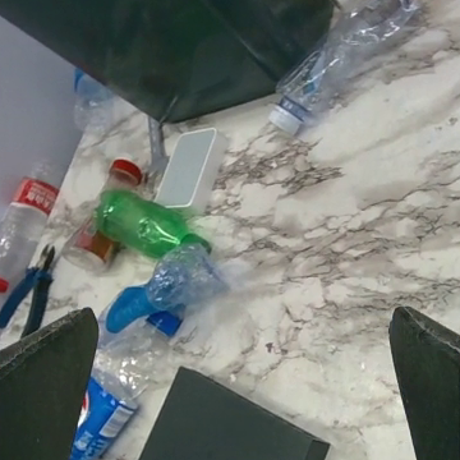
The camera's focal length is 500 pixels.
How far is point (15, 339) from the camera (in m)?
0.721
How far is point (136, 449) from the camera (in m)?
0.486
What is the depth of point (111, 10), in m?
0.478
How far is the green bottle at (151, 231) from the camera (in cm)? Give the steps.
Actual size ≈ 5.2 cm
Edge pixels: (143, 252), (162, 207)
Apparent size = √((162 − 143)² + (252 − 207)²) = 49 px
Distance = focal length × actual size ÷ apparent size = 500 × 5.2 ÷ 49 = 53.1 cm
